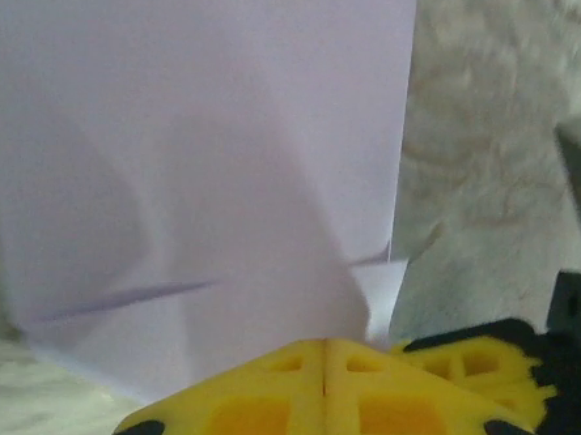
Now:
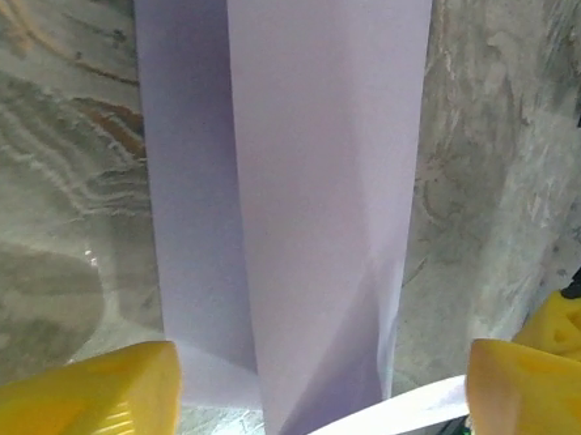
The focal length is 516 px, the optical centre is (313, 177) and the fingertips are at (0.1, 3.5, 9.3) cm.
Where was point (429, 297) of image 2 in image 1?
[475, 273]
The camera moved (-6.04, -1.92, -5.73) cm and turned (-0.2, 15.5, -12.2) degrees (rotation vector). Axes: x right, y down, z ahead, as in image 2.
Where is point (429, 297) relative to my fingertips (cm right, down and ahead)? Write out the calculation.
In image 1: (475, 273)
Lens distortion: small
Without the rotation = (475, 273) rotated by (0.2, -15.5, 12.2) degrees = (309, 284)
Shift in x = 309 - 429 = -120 px
Pixels from centre = 309 - 313 = -4 px
Depth = (focal length * move right - pixels from centre * move ahead) / shift = (516 * (-6.04) - (-4) * (-5.73)) / (-120) = (-3116.64 - 22.92) / (-120) = -3139.56 / (-120) = 26.2 cm
Right of the camera = (x - centre x) * depth / focal length = (429 - 313) * 26.2 / 516 = 5.9 cm
Down from the camera = (y - centre y) * depth / focal length = (297 - 177) * 26.2 / 516 = 6.1 cm
From the fingertips = (right, down, depth) - fingertips = (5.9, 6.1, 26.2) - (0.1, 3.5, 9.3) = (5.8, 2.6, 16.9) cm
Would the fingertips close on that exact spot? no
